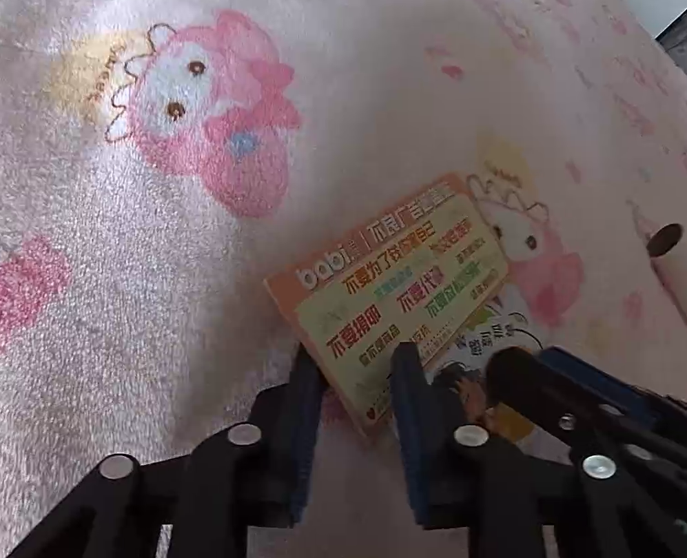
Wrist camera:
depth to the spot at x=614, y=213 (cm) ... 24.3
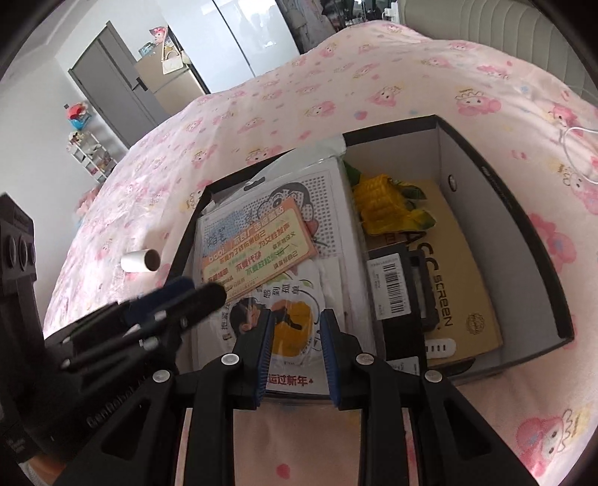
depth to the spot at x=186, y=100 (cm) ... 153.1
